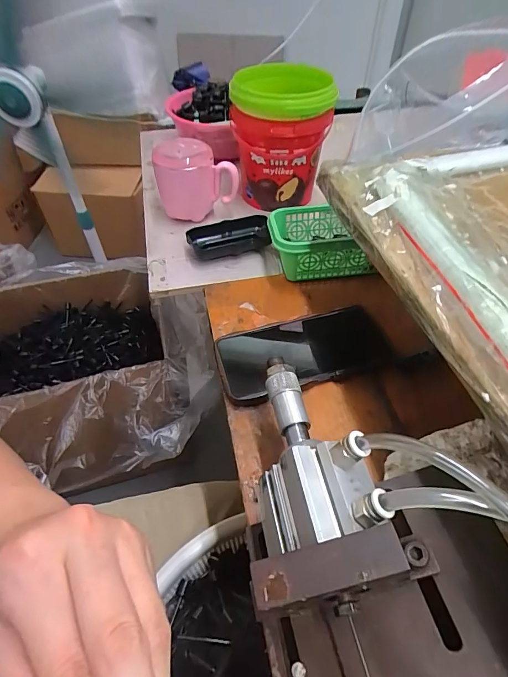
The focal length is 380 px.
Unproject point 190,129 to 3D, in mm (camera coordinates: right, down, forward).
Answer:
(-103, -339, 610)

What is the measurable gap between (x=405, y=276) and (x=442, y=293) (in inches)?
1.23

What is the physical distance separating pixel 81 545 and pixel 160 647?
0.046 meters

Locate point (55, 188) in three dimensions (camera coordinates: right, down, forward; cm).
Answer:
(-80.3, -60.6, 152.6)

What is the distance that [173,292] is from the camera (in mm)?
452

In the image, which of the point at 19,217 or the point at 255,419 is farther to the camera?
the point at 19,217

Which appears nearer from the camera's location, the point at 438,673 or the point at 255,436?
the point at 438,673

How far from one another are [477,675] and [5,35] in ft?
3.461

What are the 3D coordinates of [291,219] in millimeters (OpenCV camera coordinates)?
(48, -151, 477)

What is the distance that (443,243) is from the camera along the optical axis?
24.8 centimetres

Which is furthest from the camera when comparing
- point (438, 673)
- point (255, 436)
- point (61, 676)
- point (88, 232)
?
point (88, 232)

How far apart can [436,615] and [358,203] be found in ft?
0.921

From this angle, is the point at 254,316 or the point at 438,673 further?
the point at 254,316

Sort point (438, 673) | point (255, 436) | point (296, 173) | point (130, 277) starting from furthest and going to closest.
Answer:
1. point (130, 277)
2. point (296, 173)
3. point (255, 436)
4. point (438, 673)

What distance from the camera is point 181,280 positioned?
455mm

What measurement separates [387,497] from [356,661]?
9.7 centimetres

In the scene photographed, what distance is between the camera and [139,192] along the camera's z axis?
54.59 inches

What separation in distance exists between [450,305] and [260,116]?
36.1 centimetres

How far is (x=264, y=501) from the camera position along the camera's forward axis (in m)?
0.229

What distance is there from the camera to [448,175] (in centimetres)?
32.4

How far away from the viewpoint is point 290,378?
27.2 cm

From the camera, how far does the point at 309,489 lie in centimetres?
19.9

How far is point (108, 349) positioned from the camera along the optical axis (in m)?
0.844
